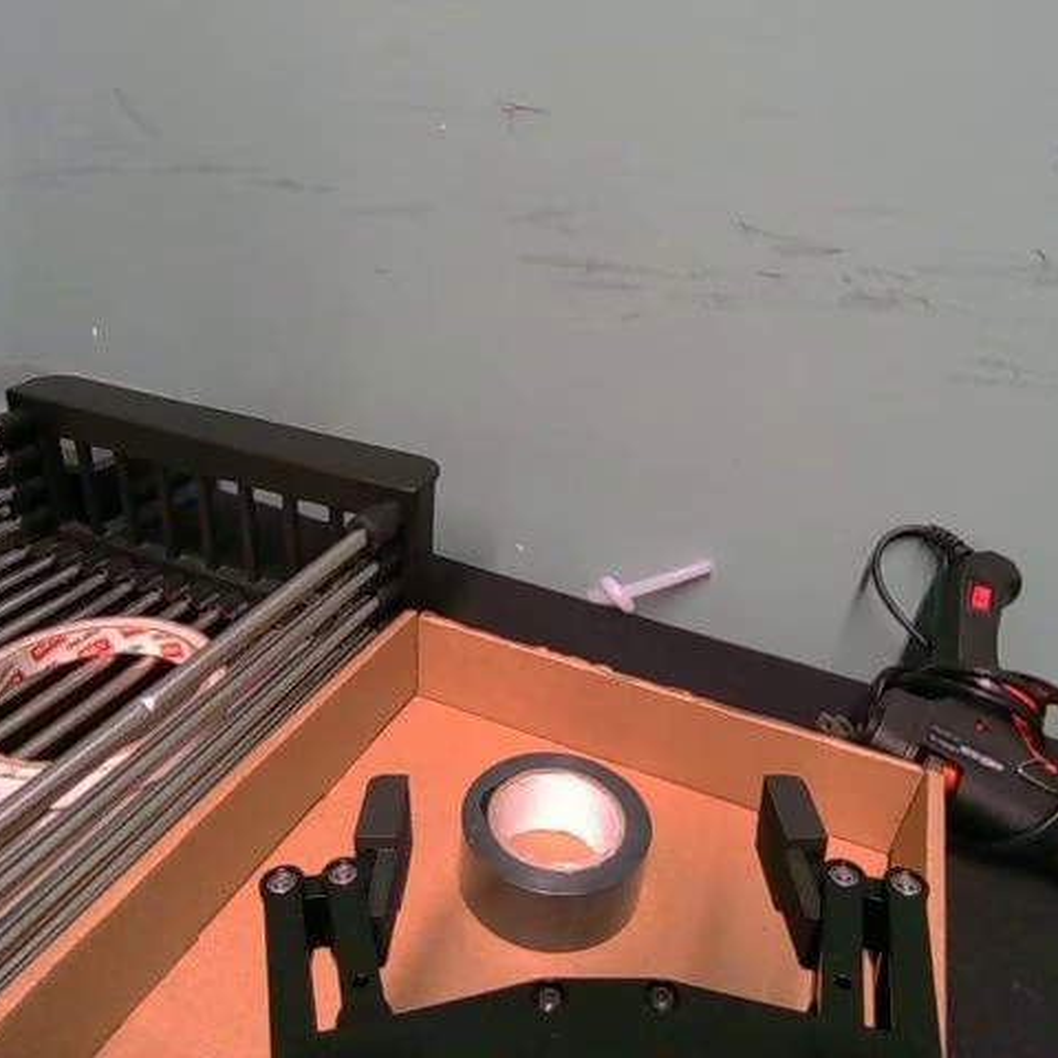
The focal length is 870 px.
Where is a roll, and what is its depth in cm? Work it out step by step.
Pixel: (558, 832)
Opposite edges: (551, 951), (559, 755)
Size in pixels = √((559 - 551)² + (951 - 755)²) = 196 px
Physical size ≈ 6.2 cm
Depth = focal length · physical size / size in pixels = 870 · 6.2 / 196 = 27.5 cm
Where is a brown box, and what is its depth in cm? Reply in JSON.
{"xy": [157, 970], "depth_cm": 23.9}
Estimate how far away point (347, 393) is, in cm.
46.2
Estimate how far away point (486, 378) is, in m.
0.423
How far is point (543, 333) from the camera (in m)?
0.401
